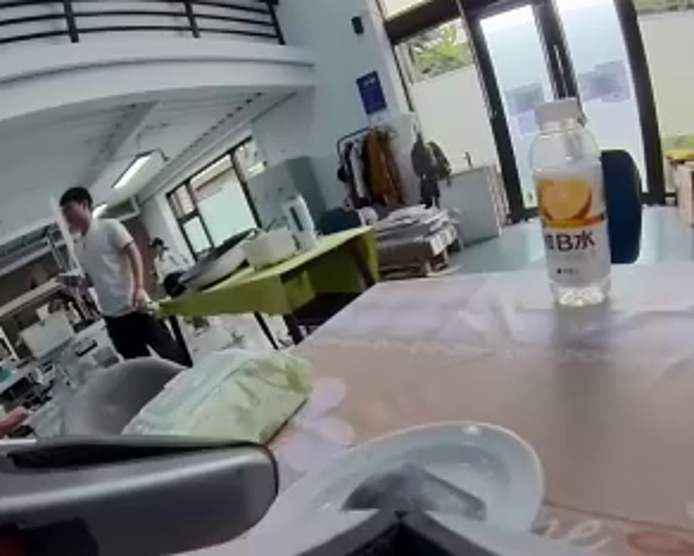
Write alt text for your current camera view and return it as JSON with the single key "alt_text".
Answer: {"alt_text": "Tilted view over a table in a bright indoor workspace, with a person standing in the background on the left and large glass doors on the right."}
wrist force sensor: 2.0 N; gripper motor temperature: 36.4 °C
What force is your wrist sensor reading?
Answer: My wrist force sensor reads 2.0 N.
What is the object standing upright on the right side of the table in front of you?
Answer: It is a clear plastic bottle with a label showing a sliced orange.
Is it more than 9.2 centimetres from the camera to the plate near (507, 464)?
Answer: yes
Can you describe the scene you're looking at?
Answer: I'm looking across a table in a bright, high-ceilinged room that seems to be a workshop or lab, and the view is tilted. A person in a light T-shirt stands on the left near a table with a green covering. Clothes hang on a rack in the background, and there are tall glass doors on the right.
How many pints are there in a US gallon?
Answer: 8 pints
